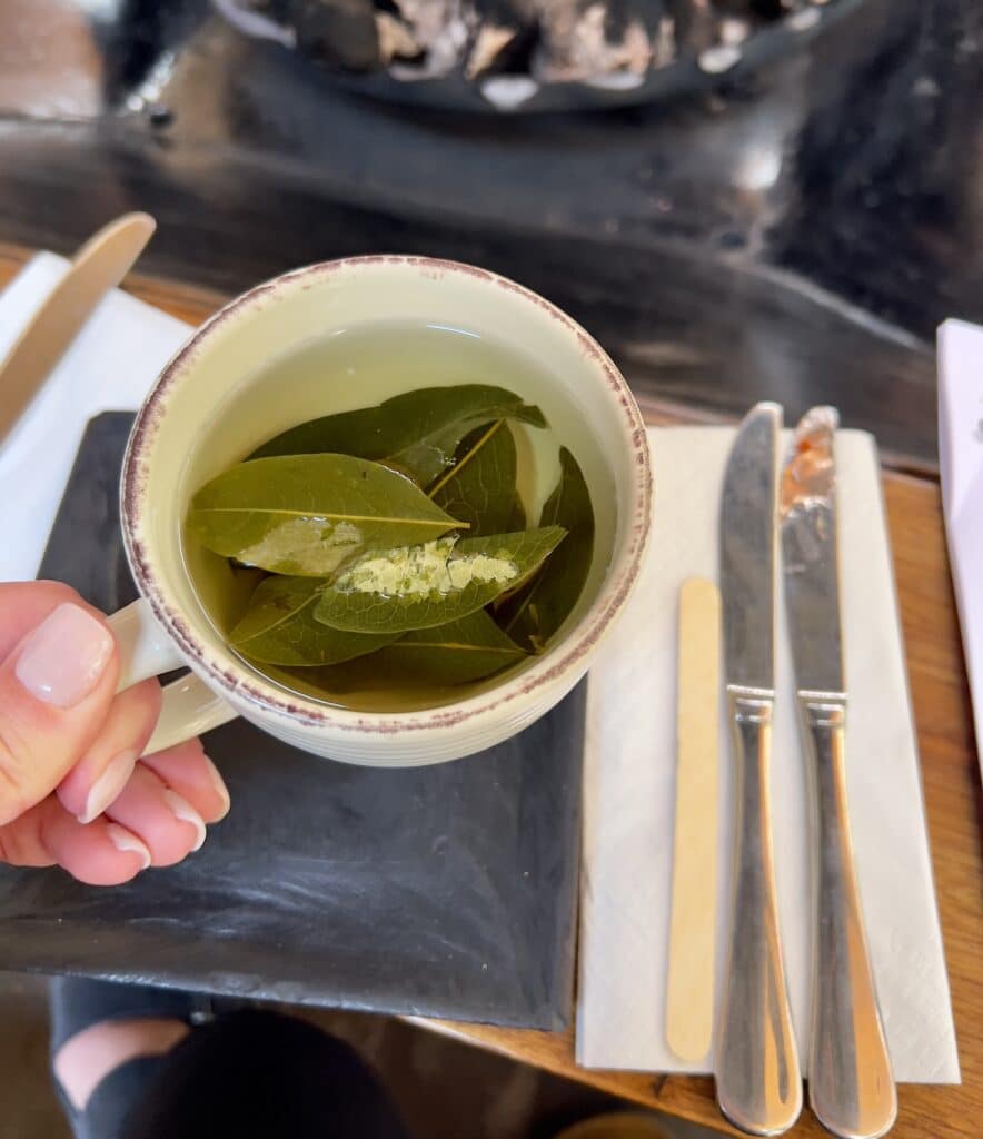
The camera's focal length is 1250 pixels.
the white ceramic mug width (real)	10 cm
the green leaf floating in tea @ 407,427 overall length	6 cm
line length the white ceramic mug @ 192,462 to the green leaf floating in tea @ 407,427	5 cm
